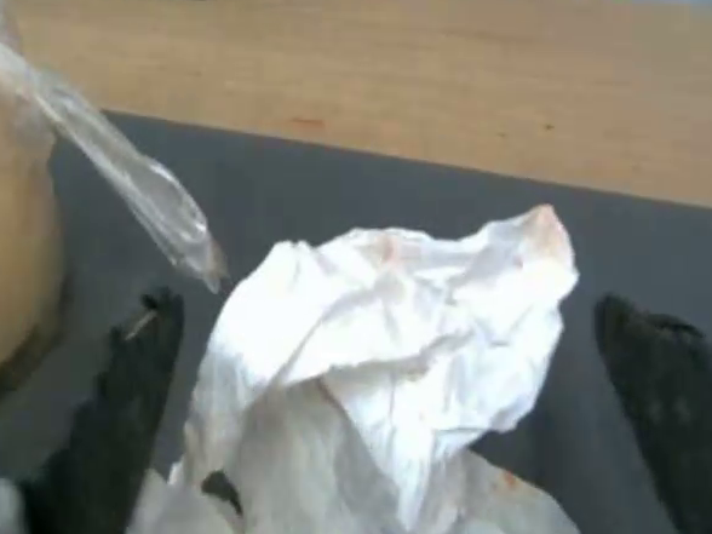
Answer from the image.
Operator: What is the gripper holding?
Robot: Nothing clearly; its fingers look open.
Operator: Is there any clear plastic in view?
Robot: Yes, at the upper left.
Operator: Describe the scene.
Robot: A crumpled white tissue with a few faint orange stains lies on a dark grey surface, between two dark gripper fingers. A rounded tan object and a twisted piece of clear plastic are at the left. A light wood-coloured surface runs across the top.
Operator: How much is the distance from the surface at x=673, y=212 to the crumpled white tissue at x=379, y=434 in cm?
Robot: 17.8
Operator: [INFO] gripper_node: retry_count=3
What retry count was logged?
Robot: The logged retry count is 3.
